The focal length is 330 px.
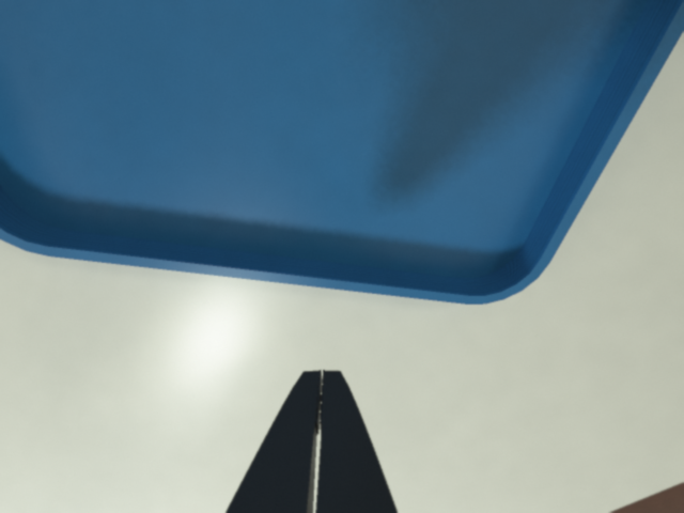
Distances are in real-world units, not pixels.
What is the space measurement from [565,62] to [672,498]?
106.96 inches

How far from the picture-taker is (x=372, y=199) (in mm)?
154

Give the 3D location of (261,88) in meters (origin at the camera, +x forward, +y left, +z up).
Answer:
(0.129, 0.031, 0.065)

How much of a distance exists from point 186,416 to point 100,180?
0.181 meters

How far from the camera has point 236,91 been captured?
12.9 centimetres

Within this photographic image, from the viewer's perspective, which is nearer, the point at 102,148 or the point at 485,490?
the point at 102,148

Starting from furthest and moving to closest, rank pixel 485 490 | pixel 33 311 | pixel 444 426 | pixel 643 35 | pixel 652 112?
pixel 485 490
pixel 444 426
pixel 33 311
pixel 652 112
pixel 643 35

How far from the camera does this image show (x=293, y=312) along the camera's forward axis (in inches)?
7.63

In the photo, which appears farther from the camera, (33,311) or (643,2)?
(33,311)

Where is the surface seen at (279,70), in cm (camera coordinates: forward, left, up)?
(12.6, 2.4, 7.0)

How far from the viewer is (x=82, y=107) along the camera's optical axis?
0.433 feet

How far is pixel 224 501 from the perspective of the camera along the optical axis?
12.60 inches

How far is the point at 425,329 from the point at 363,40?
0.153 m

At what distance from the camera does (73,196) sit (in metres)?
0.151

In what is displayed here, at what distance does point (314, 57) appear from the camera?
12.4cm

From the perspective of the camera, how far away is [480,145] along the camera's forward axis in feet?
0.463

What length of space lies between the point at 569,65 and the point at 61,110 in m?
0.198

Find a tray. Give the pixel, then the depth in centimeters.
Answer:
[319, 134], 13.8 centimeters
